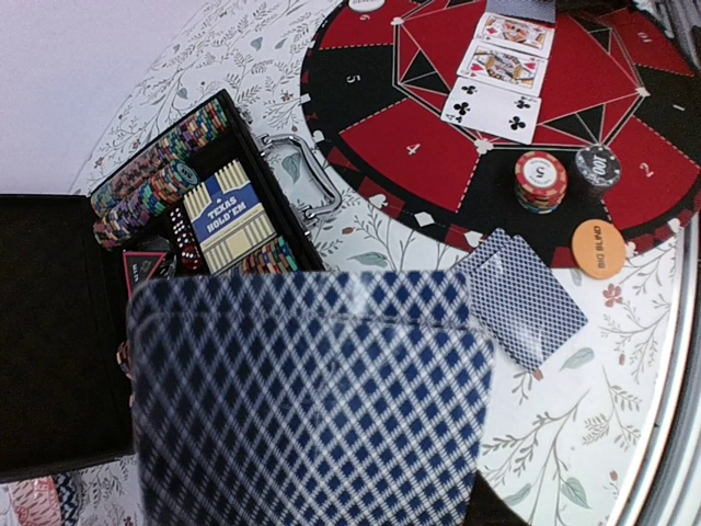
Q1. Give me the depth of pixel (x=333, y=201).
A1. roughly 30.7 cm

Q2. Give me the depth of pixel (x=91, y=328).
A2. roughly 28.9 cm

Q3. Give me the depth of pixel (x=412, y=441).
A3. roughly 5.3 cm

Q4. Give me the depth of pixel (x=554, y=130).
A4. roughly 28.8 cm

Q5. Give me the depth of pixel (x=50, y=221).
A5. roughly 31.9 cm

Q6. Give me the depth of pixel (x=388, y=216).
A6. roughly 29.9 cm

